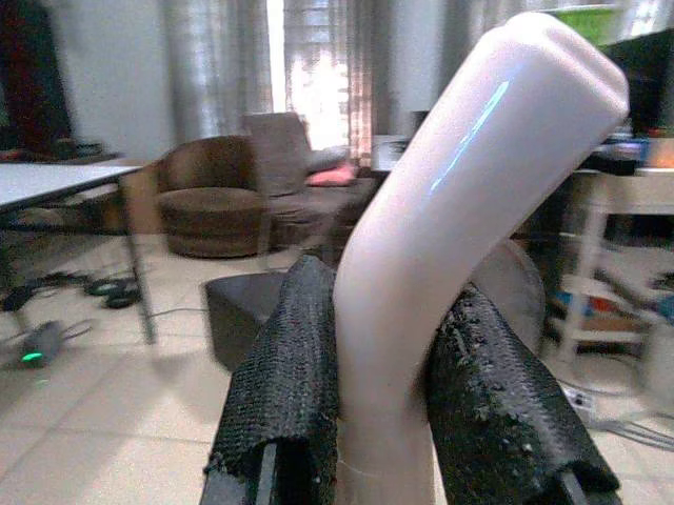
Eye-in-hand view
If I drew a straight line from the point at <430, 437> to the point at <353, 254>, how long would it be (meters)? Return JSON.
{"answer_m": 0.04}

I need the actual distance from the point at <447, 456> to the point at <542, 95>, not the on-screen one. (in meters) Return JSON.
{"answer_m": 0.06}

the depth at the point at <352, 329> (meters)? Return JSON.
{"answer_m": 0.07}

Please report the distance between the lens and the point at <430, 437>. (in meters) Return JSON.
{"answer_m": 0.08}

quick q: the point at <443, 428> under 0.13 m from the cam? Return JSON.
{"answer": true}

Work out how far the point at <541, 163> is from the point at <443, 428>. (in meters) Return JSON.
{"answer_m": 0.04}

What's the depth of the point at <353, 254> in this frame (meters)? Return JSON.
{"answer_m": 0.08}

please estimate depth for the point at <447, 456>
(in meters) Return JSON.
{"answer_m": 0.07}

